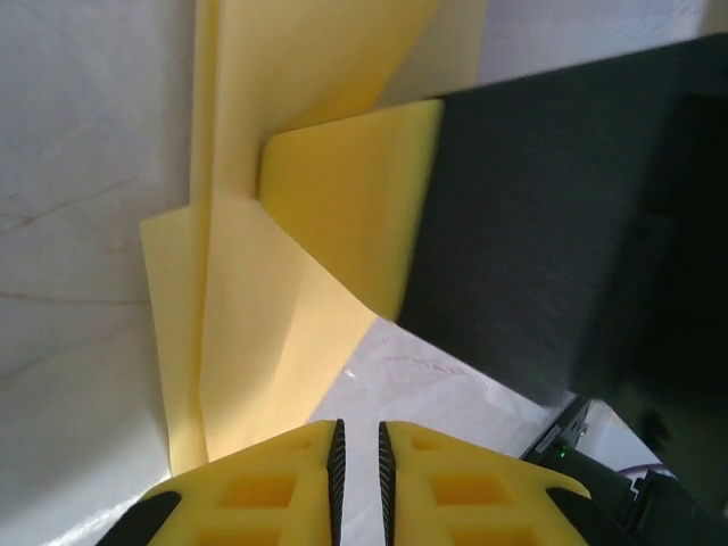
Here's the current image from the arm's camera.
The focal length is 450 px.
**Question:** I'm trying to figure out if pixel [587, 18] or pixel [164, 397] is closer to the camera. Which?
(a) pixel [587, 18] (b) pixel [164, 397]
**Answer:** (b) pixel [164, 397]

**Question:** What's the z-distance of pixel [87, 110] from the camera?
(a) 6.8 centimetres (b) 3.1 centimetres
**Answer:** (a) 6.8 centimetres

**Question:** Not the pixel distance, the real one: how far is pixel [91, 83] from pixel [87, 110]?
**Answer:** 0.4 centimetres

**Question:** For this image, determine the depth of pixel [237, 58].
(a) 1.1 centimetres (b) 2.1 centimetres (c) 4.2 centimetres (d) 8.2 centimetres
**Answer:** (d) 8.2 centimetres

